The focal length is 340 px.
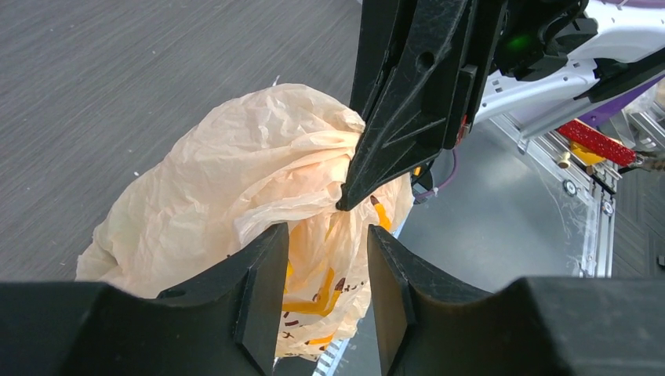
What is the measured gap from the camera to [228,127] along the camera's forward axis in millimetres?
170

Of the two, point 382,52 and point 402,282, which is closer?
point 402,282

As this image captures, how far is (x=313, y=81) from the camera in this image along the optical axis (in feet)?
1.77

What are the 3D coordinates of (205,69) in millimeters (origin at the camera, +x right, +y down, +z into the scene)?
(-175, -166, 467)

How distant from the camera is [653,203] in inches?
101.85

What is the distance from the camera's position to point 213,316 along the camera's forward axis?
0.193 ft

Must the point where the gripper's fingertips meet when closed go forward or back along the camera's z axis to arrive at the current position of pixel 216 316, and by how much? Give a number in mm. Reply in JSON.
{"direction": "back", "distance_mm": 90}

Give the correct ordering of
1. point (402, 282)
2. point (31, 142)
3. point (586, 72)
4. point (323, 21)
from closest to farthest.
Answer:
point (402, 282) → point (31, 142) → point (586, 72) → point (323, 21)

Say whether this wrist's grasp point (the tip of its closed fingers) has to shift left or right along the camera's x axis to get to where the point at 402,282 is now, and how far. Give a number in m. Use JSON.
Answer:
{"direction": "right", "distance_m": 0.020}

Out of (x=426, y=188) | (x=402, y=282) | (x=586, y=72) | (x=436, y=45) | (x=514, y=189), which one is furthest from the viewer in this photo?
(x=514, y=189)

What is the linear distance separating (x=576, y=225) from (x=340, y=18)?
631mm

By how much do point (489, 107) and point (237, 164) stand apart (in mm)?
361

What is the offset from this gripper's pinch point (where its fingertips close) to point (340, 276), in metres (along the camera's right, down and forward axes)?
(0.008, 0.028, 0.029)

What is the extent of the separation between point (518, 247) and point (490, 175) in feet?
0.46

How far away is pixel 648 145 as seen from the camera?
1.01 metres

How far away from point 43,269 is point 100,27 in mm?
302

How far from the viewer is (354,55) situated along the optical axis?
0.60 m

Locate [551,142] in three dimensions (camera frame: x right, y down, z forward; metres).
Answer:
(0.499, -0.106, 0.765)

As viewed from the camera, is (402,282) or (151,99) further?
(151,99)

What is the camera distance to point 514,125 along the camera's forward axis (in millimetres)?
728

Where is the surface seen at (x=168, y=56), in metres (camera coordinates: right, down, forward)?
(-0.220, -0.177, 0.450)

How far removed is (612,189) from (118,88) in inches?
40.40

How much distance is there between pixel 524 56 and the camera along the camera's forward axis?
0.26 meters

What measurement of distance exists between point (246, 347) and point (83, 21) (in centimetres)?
51.2

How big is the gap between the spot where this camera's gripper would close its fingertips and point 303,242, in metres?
0.02

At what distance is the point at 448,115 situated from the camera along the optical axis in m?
0.19

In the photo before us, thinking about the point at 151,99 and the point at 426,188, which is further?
the point at 426,188
